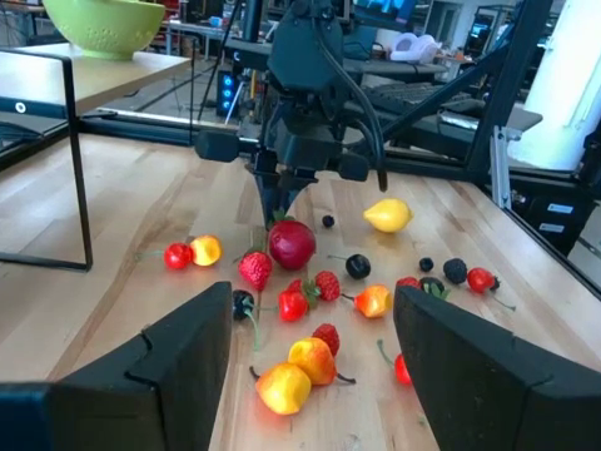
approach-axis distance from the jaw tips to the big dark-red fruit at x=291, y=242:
0.290 metres.
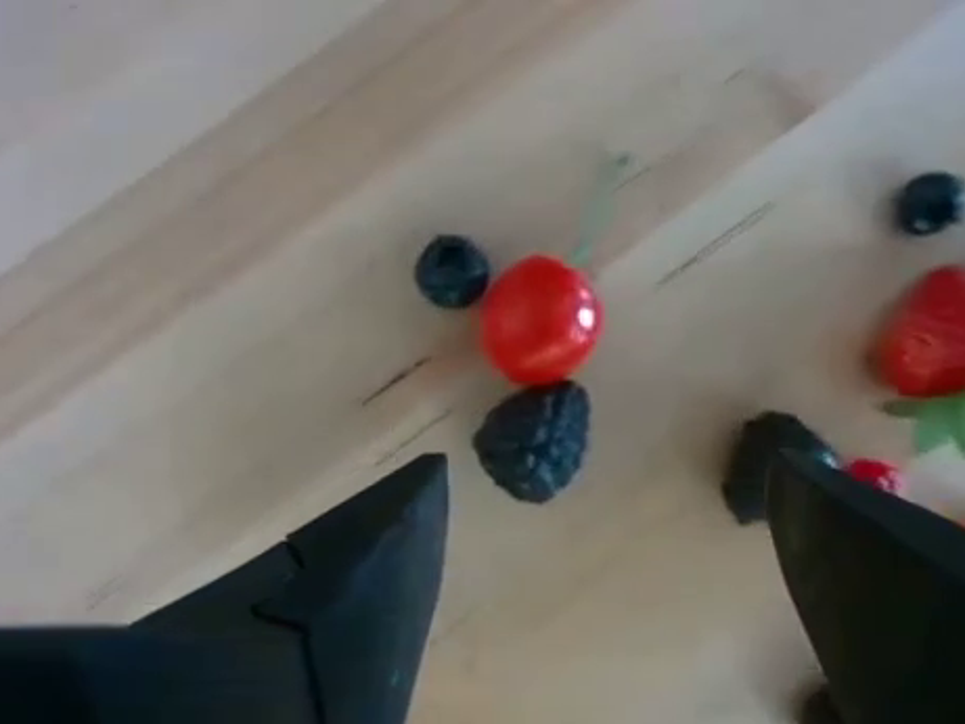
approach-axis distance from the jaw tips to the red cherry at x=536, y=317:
0.035 metres.
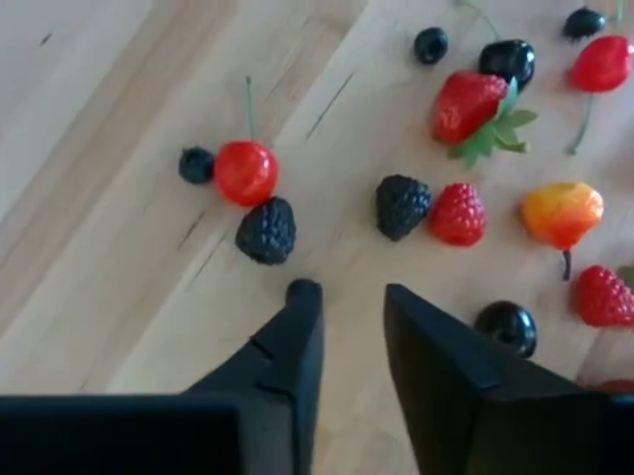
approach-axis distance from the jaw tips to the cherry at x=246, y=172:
0.067 metres.
